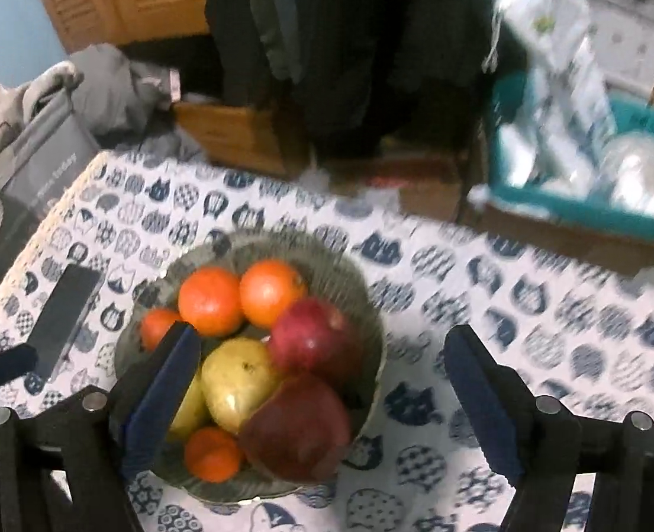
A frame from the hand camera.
**Question:** How far is the surface at 87,3 to the surface at 71,354 (cm)? No need to be exact. Spell it out.
**Answer:** Eighty-eight centimetres

**Question:** is the camera less than 40 centimetres away from the surface at 334,434
Answer yes or no.
**Answer:** Yes

**Question:** Is there a dark red apple in view? Answer yes or no.
**Answer:** Yes

